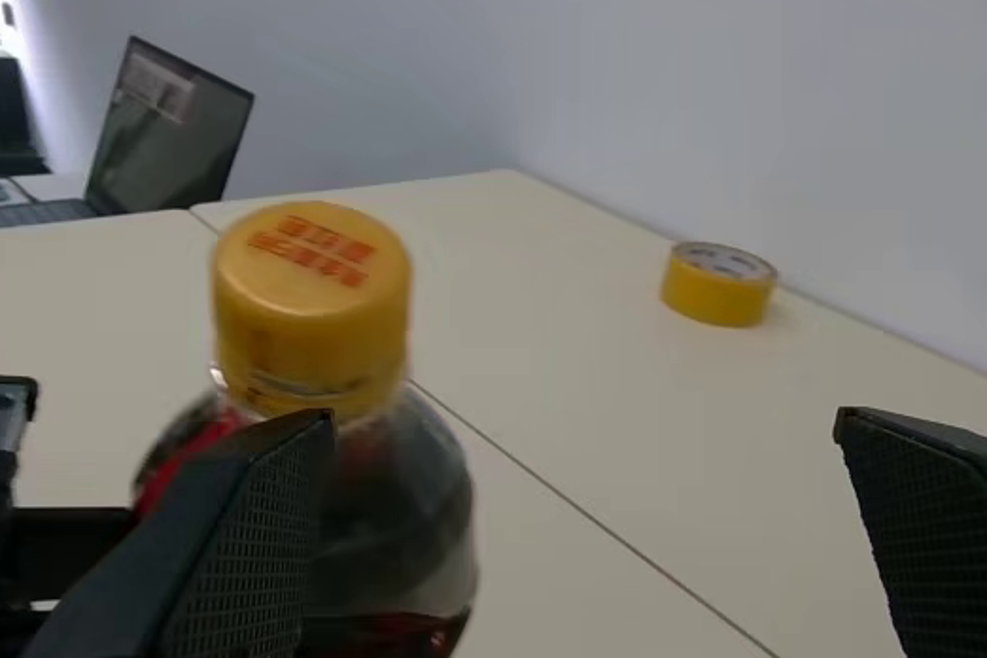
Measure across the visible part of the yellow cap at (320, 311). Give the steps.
True span ~ 2.7 cm
Opposite edges: (214, 311), (407, 311)
Apparent span = 407 - 214 = 193 px
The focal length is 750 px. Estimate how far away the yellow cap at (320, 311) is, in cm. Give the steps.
Depth = focal length * true span / apparent span = 750 * 2.7 / 193 = 10.5 cm
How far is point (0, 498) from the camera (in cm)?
14.1
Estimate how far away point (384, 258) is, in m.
0.111
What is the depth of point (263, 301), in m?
0.099
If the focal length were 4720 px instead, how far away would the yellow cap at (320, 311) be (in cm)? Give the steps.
Depth = focal length * true span / apparent span = 4720 * 2.7 / 193 = 66.0 cm
